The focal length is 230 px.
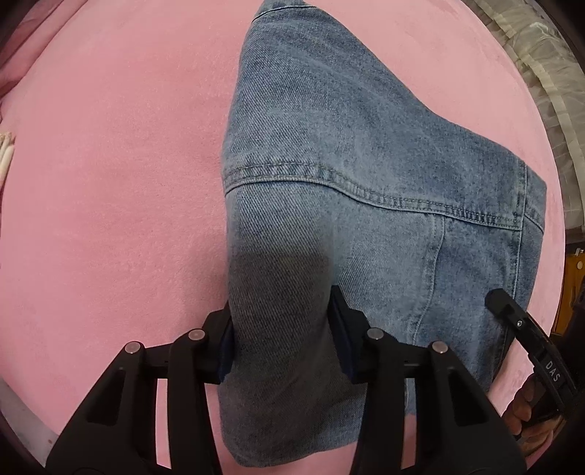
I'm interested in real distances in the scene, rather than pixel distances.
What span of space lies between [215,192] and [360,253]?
0.108 metres

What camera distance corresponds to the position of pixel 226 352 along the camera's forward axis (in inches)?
3.03

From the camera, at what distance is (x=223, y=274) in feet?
0.516

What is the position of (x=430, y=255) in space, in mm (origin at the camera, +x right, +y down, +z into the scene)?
(106, 15, 143)

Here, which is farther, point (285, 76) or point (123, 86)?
point (123, 86)

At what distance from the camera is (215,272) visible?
157 mm

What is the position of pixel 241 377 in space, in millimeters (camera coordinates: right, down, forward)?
(-21, 65, 88)

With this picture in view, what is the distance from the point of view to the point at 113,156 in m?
0.158

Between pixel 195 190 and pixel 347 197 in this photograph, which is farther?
pixel 195 190

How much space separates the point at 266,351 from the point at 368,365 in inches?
1.71

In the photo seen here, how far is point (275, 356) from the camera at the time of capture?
89mm

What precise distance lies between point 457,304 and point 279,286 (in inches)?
6.31

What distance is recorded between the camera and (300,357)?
93 millimetres

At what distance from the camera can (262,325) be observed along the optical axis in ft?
0.292

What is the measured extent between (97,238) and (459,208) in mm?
311

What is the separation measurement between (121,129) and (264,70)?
0.166 m

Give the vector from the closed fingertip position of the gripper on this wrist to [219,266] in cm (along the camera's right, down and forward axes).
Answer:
(-4.8, -1.3, 2.6)

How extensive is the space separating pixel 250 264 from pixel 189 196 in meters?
0.098

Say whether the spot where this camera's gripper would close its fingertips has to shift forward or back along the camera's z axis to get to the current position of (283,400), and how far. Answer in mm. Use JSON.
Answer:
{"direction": "back", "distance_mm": 42}

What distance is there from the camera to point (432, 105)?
0.174 m

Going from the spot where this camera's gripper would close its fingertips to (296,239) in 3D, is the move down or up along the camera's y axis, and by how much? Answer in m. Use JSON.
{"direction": "up", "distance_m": 0.033}

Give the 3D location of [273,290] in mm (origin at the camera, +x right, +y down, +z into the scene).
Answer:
(-5, 22, 90)

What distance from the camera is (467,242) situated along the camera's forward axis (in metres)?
0.145

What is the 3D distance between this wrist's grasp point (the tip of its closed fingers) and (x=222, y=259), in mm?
55
